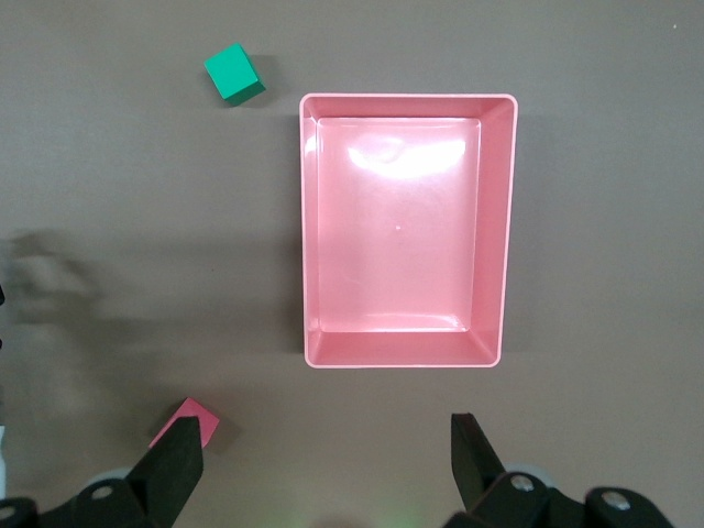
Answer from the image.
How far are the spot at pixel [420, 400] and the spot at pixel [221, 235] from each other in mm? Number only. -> 380
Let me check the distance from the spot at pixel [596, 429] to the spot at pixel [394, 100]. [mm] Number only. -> 577
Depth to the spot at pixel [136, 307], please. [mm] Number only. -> 612
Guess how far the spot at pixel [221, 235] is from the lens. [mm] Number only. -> 592
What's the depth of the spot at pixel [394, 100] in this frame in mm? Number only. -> 486
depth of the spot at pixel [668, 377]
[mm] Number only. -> 636
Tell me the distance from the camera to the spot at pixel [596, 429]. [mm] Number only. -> 654
